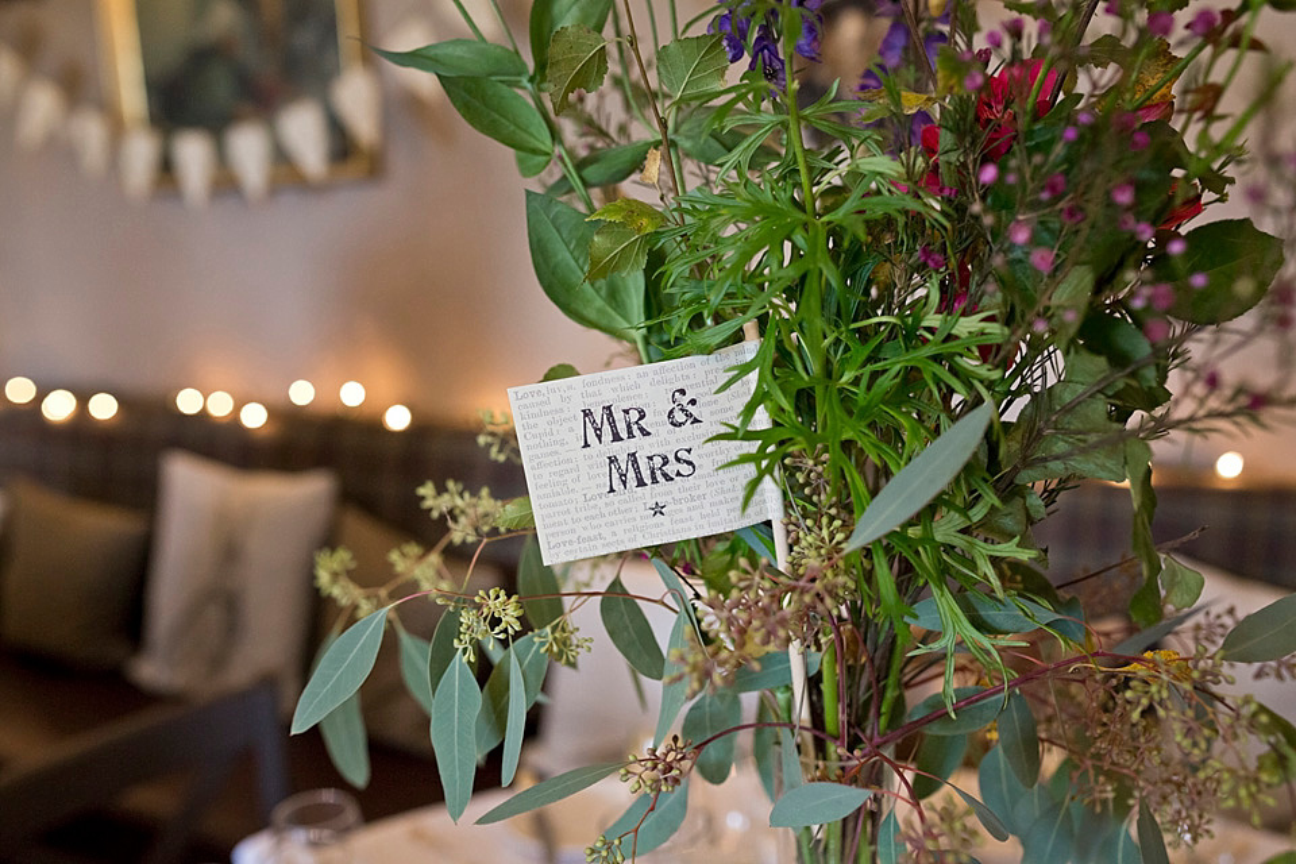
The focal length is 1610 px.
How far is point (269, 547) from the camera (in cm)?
295.3
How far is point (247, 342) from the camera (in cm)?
377.1
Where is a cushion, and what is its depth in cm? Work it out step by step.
Location: (231, 577)
Edge pixels: (201, 695), (255, 471)
Span in the image = √((255 − 201)² + (695 − 471)²) = 230 px
True span ≈ 43.0 cm
Distance from the camera = focal length × true span / span in the image = 1610 × 43.0 / 230 = 301.0 cm
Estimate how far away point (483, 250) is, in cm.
316.0
